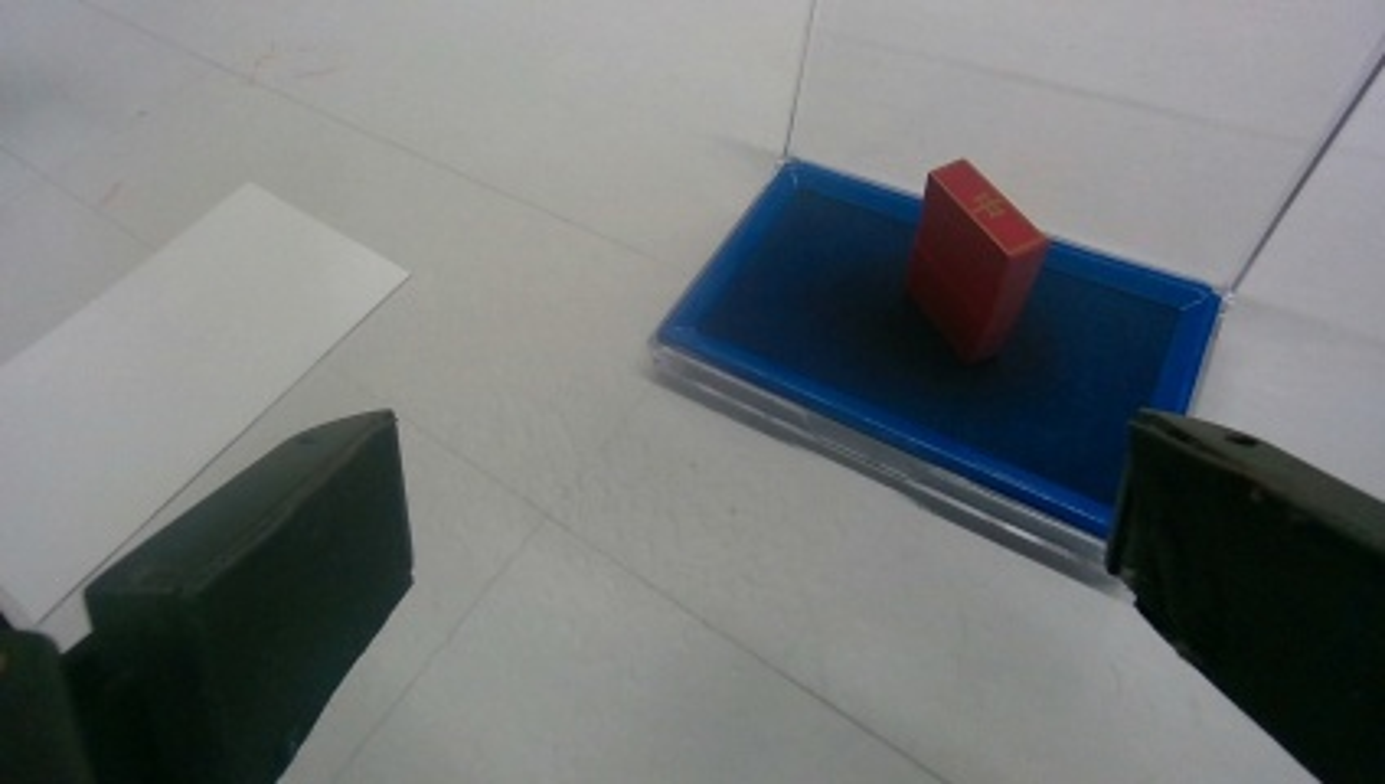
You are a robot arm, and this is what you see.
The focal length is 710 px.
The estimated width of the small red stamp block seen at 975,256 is 3.4 cm.
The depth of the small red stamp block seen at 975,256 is 17.0 cm.
